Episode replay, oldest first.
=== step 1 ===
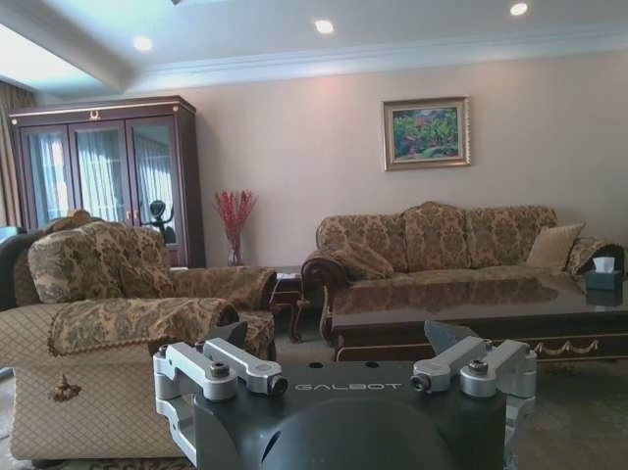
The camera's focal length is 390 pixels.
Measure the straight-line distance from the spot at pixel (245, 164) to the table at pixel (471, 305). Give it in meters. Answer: The 3D distance between the spot at pixel (245, 164) and the table at pixel (471, 305) comes to 2.60m.
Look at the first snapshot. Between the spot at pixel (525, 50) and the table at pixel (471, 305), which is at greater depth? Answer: Out of the spot at pixel (525, 50) and the table at pixel (471, 305), the one further from the camera is the spot at pixel (525, 50).
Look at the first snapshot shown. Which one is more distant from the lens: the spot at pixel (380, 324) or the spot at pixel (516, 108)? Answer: Seen from the camera, of the spot at pixel (380, 324) and the spot at pixel (516, 108) the further one is the spot at pixel (516, 108).
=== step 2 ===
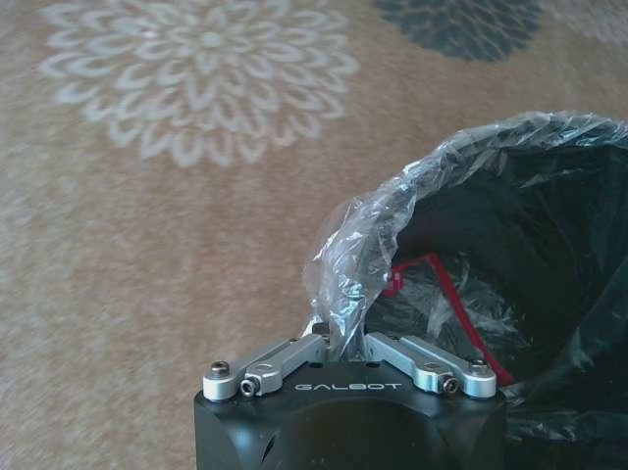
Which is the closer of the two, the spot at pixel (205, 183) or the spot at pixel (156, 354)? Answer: Of the spot at pixel (205, 183) and the spot at pixel (156, 354), the camera is closer to the spot at pixel (156, 354).
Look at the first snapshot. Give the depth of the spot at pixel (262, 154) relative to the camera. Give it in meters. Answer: The depth of the spot at pixel (262, 154) is 3.69m.
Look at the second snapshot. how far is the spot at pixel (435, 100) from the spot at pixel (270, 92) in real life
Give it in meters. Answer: The direct distance between the spot at pixel (270, 92) and the spot at pixel (435, 100) works out to 0.27m.
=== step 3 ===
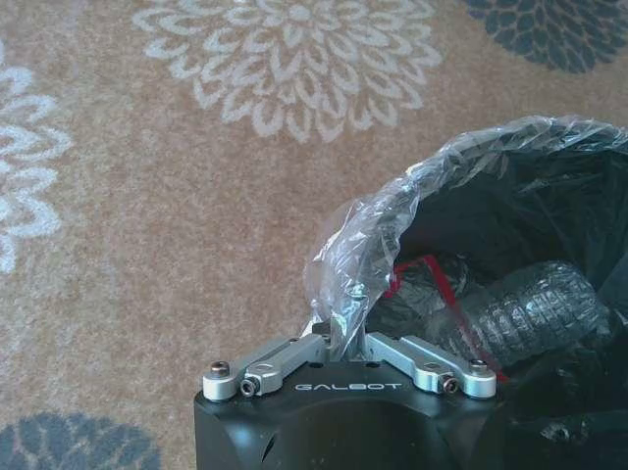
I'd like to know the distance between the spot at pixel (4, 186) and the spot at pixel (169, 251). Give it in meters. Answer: Between the spot at pixel (4, 186) and the spot at pixel (169, 251), the distance is 0.19m.
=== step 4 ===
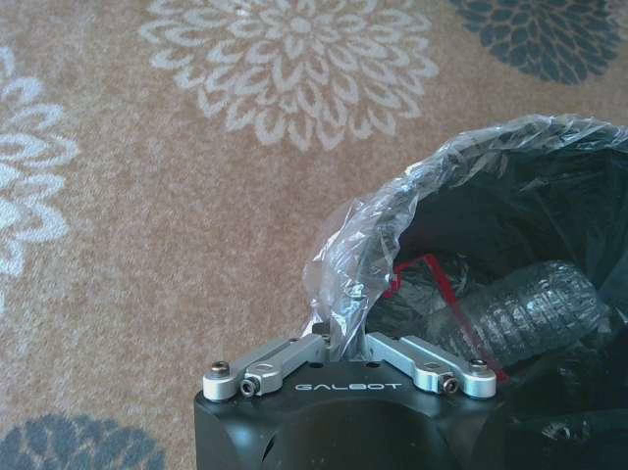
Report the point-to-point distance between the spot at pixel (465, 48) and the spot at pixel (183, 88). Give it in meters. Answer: The vector from the spot at pixel (465, 48) to the spot at pixel (183, 88) has a length of 0.47m.
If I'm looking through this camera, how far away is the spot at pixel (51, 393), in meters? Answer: From the lens, the spot at pixel (51, 393) is about 0.37m away.
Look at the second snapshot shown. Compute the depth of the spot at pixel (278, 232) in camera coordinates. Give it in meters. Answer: The camera is separated from the spot at pixel (278, 232) by 0.49m.
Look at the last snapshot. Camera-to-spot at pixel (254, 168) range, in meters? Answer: The spot at pixel (254, 168) lies at roughly 0.50m from the camera.
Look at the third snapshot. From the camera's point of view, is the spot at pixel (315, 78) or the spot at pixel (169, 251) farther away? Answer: Of the spot at pixel (169, 251) and the spot at pixel (315, 78), the more distant from the viewpoint is the spot at pixel (315, 78).
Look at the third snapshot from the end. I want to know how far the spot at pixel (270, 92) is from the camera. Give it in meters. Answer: Seen from the camera, the spot at pixel (270, 92) lies at a depth of 0.57m.
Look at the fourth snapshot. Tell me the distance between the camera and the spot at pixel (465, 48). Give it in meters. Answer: The camera sees the spot at pixel (465, 48) at a depth of 0.65m.
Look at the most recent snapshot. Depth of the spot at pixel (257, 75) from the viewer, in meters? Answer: The spot at pixel (257, 75) has a depth from the camera of 0.54m.
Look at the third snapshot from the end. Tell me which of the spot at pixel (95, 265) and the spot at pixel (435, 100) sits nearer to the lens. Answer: For the spot at pixel (95, 265) versus the spot at pixel (435, 100), closer to the camera is the spot at pixel (95, 265).
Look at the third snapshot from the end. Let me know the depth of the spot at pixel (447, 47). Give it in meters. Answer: The distance from the camera to the spot at pixel (447, 47) is 0.67m.
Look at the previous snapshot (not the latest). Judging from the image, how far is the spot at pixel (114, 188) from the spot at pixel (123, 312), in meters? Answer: The spot at pixel (114, 188) and the spot at pixel (123, 312) are 0.14m apart.
